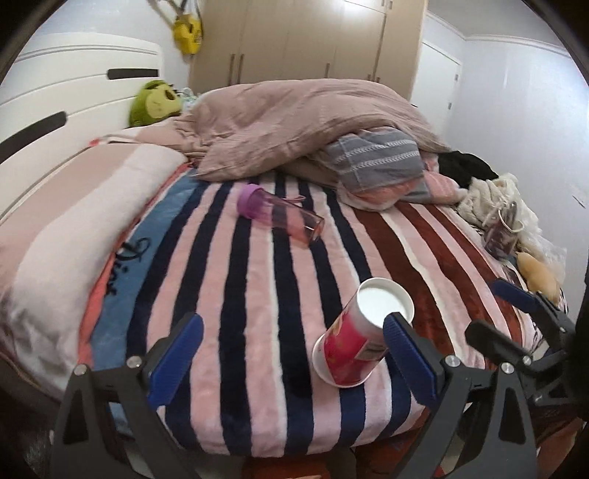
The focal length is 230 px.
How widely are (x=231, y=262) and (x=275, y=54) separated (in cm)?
202.6

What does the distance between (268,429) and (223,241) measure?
0.304 metres

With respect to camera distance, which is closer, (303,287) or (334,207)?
(303,287)

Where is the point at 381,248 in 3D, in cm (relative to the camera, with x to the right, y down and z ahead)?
(17.7, 0.0, 42.9)

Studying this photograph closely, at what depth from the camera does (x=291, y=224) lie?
1.375 ft

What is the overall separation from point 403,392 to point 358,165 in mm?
495

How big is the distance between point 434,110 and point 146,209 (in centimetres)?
331.3

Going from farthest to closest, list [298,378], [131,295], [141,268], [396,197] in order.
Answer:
1. [396,197]
2. [141,268]
3. [131,295]
4. [298,378]

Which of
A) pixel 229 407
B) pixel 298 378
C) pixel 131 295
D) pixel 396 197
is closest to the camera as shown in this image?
pixel 229 407

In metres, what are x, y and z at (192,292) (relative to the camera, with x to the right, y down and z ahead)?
(-0.143, 0.062, 0.293)

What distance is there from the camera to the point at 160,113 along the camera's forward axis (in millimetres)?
793

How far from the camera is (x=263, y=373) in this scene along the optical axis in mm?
227

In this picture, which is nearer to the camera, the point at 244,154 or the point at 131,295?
the point at 131,295

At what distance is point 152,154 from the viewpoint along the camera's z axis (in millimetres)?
490

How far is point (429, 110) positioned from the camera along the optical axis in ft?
7.112

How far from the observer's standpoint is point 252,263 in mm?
358

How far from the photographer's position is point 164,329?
23.9 cm

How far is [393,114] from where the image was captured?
61.9 centimetres

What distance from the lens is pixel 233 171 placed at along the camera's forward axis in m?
0.567

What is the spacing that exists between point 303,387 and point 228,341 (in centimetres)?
10.4

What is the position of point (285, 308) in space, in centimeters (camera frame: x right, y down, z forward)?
(-1.1, 8.0, 30.1)

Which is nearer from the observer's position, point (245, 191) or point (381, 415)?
point (381, 415)

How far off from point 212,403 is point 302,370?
4.39 inches
